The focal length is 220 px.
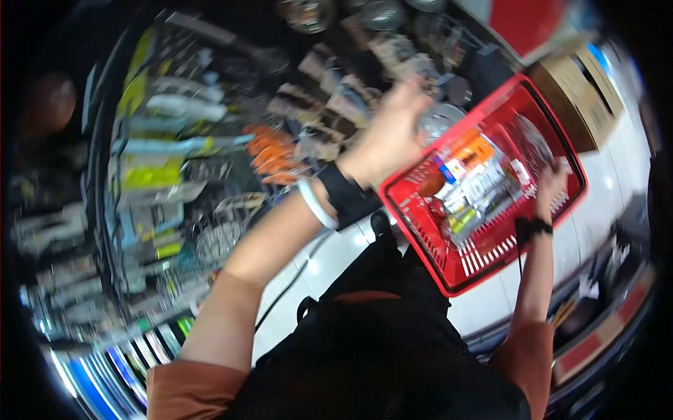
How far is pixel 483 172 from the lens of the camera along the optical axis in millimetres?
516

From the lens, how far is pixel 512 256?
35.5 cm

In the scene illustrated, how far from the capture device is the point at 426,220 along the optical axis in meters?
0.57

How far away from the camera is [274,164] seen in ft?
1.62

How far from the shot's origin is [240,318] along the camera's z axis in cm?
20.1

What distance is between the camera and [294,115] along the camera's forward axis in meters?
0.53

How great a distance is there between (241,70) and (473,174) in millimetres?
647

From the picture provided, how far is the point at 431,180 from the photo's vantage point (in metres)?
0.61

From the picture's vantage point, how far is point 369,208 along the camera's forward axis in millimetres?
263

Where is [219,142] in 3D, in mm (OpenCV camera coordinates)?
(-213, -116, 341)

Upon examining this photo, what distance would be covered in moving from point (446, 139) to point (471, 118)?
76 mm

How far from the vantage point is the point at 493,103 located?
12.76 inches

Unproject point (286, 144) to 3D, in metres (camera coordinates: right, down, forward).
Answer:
(-0.131, -0.163, 0.545)

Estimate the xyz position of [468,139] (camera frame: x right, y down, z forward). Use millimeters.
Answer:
(404, -202, 547)
